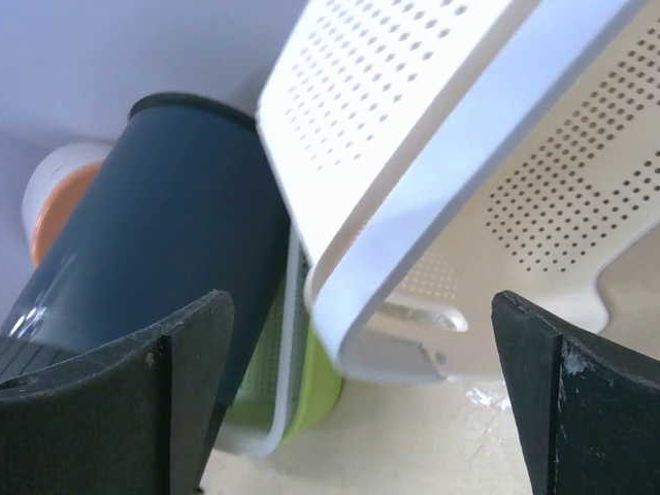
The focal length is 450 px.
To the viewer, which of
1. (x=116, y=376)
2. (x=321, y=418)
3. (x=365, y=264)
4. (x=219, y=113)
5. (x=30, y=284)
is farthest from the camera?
(x=321, y=418)

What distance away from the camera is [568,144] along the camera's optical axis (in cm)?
38.8

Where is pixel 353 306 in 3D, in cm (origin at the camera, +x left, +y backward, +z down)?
(-1.0, -18.0, 2.4)

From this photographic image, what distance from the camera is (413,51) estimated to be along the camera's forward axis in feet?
0.626

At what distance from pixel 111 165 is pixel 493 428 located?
1.427 feet

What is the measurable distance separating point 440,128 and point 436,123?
0.046ft

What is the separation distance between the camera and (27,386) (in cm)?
7.7

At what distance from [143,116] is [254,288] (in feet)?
0.692

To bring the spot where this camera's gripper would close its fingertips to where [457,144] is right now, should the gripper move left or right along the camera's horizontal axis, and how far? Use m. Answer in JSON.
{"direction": "right", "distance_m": 0.035}

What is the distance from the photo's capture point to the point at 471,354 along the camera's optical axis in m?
0.308

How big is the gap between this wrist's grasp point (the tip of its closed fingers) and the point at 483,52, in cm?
10.2

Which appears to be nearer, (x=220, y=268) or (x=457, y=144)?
(x=457, y=144)

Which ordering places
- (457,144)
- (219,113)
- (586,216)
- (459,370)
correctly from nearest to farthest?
(457,144)
(459,370)
(586,216)
(219,113)

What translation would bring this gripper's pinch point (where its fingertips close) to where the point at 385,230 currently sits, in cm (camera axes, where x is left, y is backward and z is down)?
(-1.1, -2.7, -2.5)

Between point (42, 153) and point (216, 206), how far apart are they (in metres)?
0.534

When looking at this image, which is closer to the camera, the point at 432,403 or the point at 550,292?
the point at 550,292

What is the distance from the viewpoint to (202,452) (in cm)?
12.6

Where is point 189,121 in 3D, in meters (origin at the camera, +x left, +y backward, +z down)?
(0.138, -0.452, -0.125)

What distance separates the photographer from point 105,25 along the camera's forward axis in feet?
1.684

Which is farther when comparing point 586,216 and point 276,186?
point 276,186

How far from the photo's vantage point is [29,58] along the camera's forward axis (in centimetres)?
58.1

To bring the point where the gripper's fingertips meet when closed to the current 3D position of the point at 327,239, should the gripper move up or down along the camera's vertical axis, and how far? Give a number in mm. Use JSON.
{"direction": "up", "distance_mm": 21}

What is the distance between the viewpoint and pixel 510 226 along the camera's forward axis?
1.342 ft

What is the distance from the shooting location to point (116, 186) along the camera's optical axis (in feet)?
1.405

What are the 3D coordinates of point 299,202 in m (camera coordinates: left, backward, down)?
(0.015, -0.233, -0.023)

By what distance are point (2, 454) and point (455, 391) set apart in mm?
402

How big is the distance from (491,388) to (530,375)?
0.305 meters
